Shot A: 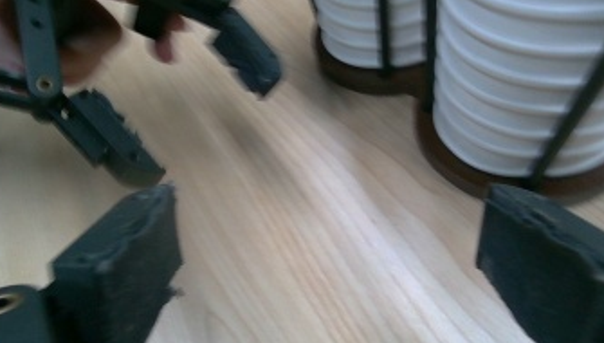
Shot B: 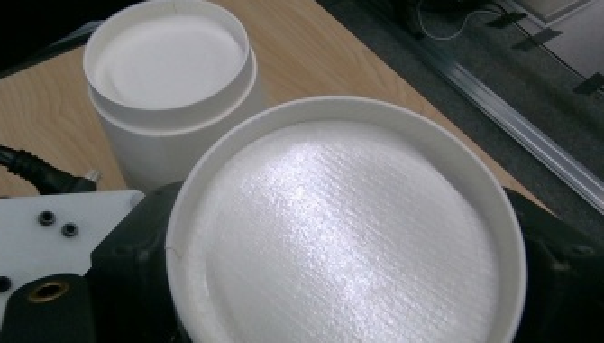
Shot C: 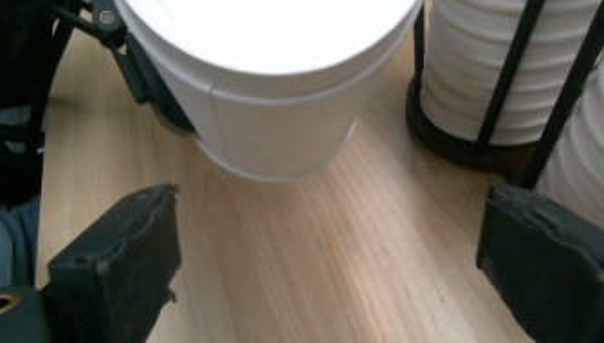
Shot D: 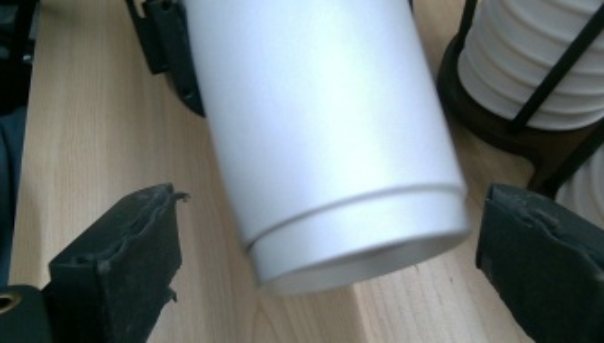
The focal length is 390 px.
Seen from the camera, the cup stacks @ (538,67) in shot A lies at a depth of 13.1 centimeters.
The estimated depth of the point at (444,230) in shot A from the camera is 18.8 centimeters.
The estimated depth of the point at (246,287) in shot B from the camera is 7.3 centimeters.
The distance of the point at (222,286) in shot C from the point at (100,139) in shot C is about 17.3 centimeters.
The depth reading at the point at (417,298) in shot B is 7.2 centimeters.
